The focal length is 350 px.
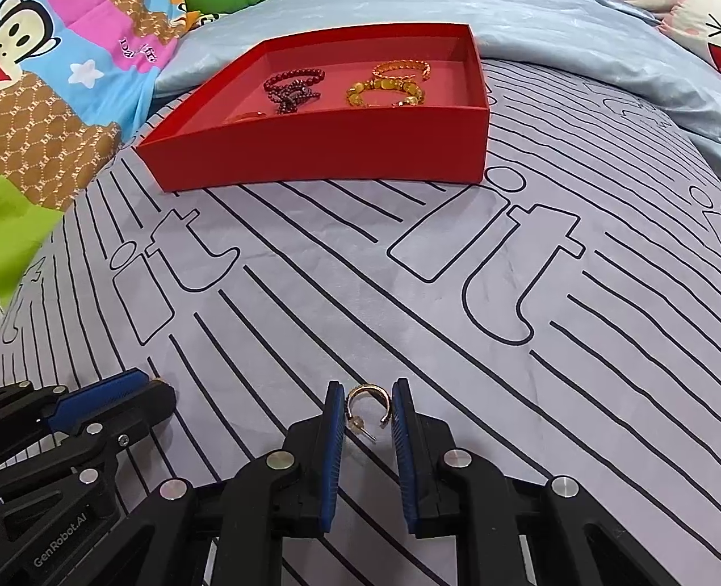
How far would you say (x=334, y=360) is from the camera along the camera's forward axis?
0.483 ft

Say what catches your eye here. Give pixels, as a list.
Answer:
- colourful monkey quilt (15, 67)

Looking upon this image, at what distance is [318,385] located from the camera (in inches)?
5.59

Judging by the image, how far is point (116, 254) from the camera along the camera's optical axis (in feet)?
0.713

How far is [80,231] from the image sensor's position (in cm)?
25.1

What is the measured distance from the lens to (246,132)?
187mm

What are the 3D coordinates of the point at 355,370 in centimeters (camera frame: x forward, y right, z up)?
(14.4, -0.2, -3.2)

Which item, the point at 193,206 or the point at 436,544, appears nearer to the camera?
the point at 436,544

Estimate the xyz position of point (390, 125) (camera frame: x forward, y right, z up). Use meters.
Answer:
(0.170, 0.015, 0.089)

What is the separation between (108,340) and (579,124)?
37.8cm

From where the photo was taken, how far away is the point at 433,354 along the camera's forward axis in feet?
0.466

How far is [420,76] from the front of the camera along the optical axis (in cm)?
29.7

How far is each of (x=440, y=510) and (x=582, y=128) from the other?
0.293 meters

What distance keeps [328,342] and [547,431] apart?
0.100 m

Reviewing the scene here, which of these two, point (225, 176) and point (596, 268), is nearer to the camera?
point (596, 268)

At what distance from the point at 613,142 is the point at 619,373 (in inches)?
7.99

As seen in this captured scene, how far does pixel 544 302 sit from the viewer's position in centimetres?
14.6

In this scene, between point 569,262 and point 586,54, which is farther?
point 586,54
